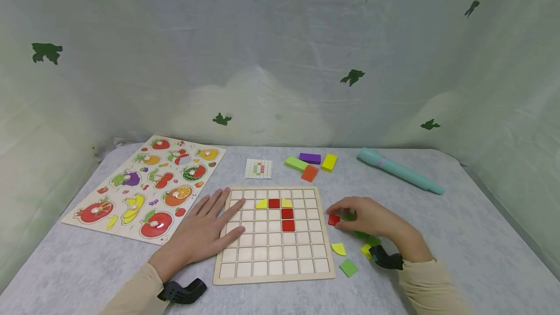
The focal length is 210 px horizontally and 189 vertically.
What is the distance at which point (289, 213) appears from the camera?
0.468 metres

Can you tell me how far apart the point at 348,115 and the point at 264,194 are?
0.326 meters

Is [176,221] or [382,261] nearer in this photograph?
[382,261]

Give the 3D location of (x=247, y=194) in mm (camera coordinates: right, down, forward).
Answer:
(-96, 97, 501)

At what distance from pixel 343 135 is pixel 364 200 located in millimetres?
271

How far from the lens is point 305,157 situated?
1.954 ft

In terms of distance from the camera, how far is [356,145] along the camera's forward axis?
0.677 meters

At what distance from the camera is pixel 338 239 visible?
443 mm

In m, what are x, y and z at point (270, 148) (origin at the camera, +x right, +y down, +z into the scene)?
(-0.052, -0.028, 0.617)

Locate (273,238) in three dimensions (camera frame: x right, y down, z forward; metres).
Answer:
(-0.031, 0.185, 0.430)

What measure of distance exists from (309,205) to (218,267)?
9.07 inches

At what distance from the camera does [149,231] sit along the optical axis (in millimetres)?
417

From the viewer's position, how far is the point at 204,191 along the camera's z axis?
496mm

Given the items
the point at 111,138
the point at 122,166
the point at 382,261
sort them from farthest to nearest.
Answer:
the point at 111,138 > the point at 122,166 > the point at 382,261

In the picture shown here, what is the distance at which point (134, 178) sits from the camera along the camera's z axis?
502 mm

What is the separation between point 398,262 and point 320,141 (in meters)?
0.402

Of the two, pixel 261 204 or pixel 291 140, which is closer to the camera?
pixel 261 204

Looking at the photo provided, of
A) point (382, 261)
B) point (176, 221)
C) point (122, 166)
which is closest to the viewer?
point (382, 261)

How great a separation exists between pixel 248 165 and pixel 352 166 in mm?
294

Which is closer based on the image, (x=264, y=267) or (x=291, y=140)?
(x=264, y=267)

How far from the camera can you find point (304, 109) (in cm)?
55.2

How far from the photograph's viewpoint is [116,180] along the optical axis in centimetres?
49.5

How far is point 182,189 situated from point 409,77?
613mm
